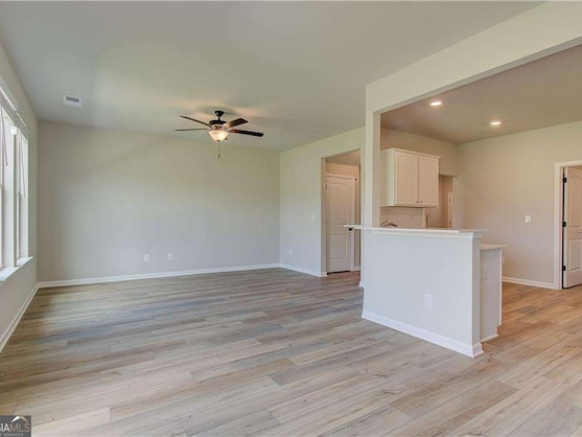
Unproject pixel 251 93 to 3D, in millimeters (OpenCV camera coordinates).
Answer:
(-491, -1557, 4088)

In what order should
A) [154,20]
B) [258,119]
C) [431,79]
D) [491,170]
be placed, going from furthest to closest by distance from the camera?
1. [491,170]
2. [258,119]
3. [431,79]
4. [154,20]

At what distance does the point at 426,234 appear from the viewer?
3153mm

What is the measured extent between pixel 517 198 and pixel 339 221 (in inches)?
133

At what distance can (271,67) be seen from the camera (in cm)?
336

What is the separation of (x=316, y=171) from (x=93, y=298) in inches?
171

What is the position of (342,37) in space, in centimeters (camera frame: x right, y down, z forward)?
(44, -154, 277)

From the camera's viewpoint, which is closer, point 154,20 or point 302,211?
point 154,20

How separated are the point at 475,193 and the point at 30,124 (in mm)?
7593

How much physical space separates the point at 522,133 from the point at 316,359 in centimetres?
561

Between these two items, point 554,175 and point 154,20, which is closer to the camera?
point 154,20

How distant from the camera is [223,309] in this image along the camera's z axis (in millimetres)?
4122

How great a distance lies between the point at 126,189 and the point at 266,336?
14.0ft

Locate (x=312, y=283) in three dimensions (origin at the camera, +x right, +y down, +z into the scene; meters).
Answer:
(0.39, 1.15, 5.75)

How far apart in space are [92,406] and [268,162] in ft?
19.9

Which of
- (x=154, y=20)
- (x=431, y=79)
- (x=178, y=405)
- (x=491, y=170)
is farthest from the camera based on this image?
(x=491, y=170)

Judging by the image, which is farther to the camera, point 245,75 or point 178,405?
point 245,75

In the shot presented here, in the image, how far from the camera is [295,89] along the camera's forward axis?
12.9 ft

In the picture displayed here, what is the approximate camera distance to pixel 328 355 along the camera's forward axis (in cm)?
274

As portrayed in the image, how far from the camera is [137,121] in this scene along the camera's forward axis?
5.37 metres

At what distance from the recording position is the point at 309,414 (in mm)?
1938

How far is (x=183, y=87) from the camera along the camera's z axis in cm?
389

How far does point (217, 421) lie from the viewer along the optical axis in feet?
6.18
